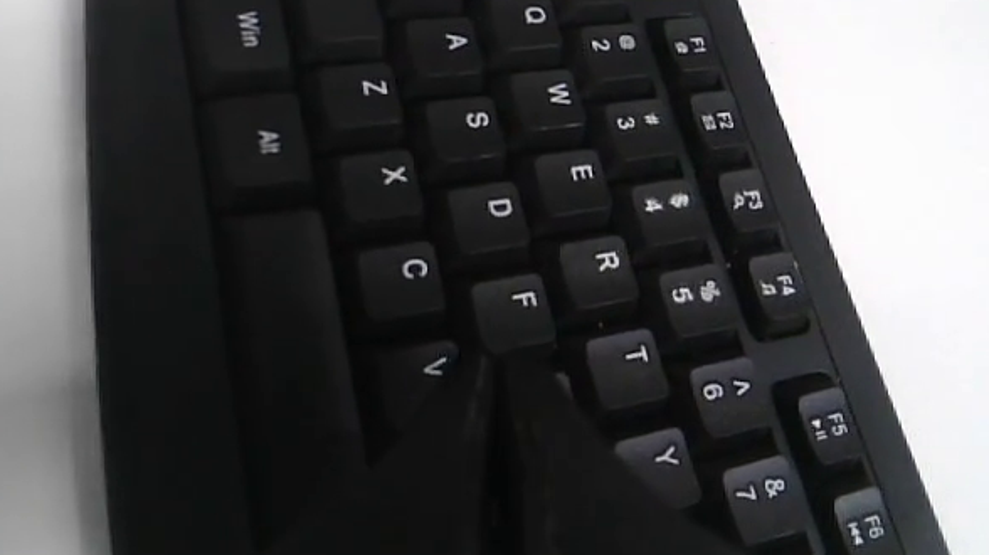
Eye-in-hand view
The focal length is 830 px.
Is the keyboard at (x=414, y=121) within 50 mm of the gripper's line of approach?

yes

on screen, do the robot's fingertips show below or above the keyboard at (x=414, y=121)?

In the image, the robot's fingertips are below the keyboard at (x=414, y=121).

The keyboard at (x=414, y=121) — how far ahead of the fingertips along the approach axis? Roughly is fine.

6 cm ahead.

